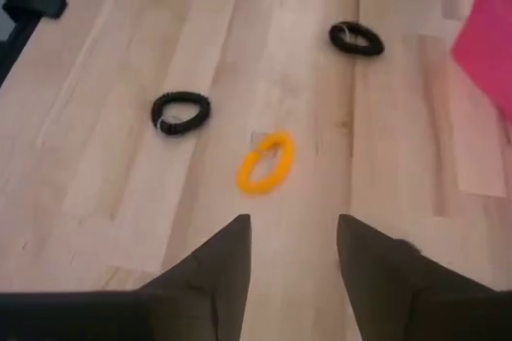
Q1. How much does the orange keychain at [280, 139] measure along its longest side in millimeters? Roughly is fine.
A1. Approximately 64 millimetres.

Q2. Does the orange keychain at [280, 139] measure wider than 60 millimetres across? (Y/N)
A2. N.

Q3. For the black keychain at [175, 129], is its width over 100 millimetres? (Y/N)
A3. N.

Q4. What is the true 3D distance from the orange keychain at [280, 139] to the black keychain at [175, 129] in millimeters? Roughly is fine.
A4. Approximately 92 millimetres.

